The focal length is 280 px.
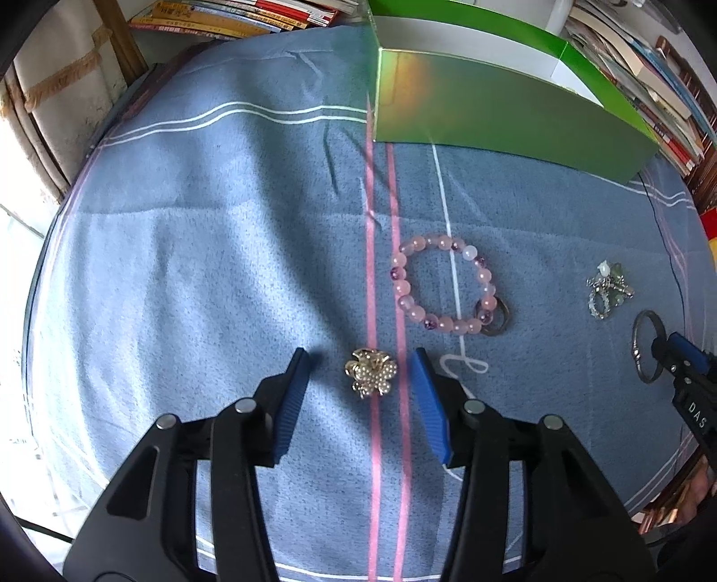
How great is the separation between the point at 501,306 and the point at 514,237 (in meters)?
0.047

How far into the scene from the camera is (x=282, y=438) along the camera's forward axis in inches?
2.74

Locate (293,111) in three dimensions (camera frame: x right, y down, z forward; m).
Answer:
(-0.051, -0.136, 0.181)

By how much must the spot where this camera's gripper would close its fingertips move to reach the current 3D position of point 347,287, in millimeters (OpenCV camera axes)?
(-5, -33, 6)

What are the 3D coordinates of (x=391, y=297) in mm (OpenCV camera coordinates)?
(17, 6, 136)

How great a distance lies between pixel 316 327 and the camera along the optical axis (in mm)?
130

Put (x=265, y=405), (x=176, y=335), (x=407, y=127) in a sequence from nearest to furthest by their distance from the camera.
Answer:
(x=265, y=405)
(x=176, y=335)
(x=407, y=127)

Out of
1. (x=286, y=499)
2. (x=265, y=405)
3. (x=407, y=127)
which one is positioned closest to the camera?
(x=265, y=405)

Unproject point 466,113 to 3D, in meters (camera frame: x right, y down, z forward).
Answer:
(0.068, -0.107, 0.139)

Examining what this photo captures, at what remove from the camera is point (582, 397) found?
115 millimetres

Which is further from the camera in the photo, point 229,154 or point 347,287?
point 229,154

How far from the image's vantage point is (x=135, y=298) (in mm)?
134

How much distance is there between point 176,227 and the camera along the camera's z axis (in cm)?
14.9

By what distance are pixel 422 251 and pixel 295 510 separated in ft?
0.496

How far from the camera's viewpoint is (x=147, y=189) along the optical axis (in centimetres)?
16.2

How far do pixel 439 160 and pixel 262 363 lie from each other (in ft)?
0.535

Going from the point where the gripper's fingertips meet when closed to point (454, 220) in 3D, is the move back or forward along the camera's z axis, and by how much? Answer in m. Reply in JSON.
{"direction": "forward", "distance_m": 0.020}

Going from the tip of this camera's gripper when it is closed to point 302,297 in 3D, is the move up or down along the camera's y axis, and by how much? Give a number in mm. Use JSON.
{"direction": "up", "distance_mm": 28}

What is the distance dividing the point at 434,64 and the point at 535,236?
0.392 ft

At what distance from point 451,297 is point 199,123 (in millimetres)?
244

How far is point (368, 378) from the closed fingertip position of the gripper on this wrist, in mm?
14

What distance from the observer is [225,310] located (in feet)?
0.436

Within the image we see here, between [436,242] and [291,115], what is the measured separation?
0.483 ft

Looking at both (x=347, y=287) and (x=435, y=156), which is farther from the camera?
(x=435, y=156)

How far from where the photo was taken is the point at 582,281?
0.138 meters

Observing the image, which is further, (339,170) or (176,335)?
(339,170)

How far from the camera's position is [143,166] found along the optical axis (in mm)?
172
